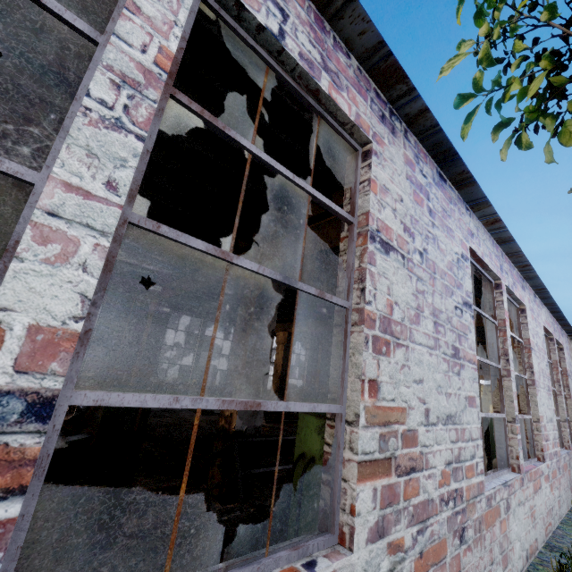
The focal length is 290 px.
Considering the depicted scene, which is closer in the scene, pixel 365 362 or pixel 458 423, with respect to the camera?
pixel 365 362

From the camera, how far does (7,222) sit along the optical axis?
258 inches

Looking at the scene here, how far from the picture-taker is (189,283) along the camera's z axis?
8.23 meters

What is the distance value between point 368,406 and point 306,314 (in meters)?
9.86

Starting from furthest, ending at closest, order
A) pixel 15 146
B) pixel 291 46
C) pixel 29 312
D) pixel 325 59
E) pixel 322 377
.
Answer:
pixel 322 377, pixel 15 146, pixel 325 59, pixel 291 46, pixel 29 312

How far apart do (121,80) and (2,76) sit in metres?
3.00

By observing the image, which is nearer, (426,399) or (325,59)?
(325,59)

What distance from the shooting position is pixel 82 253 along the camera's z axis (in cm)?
105

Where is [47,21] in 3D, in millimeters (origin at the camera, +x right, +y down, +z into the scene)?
(-1957, -2170, 2350)

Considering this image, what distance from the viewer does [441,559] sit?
2449 mm

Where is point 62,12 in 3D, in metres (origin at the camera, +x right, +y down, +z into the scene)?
(-0.96, -1.18, 1.23)

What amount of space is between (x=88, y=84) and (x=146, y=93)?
0.24 meters

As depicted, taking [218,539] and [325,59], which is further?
[218,539]

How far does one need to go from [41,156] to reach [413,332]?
18.1ft

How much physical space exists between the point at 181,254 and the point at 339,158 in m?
4.83

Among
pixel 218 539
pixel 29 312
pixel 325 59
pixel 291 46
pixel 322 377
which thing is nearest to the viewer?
pixel 29 312

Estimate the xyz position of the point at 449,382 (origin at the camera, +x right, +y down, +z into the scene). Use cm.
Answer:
(176, 104, 308)

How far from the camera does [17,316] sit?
36.0 inches

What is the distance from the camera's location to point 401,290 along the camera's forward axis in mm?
2660

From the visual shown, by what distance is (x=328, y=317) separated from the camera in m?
12.0

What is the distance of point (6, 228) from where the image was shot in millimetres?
6922

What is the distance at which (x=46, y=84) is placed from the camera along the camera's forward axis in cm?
302

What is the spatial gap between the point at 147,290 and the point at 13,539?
1190 centimetres
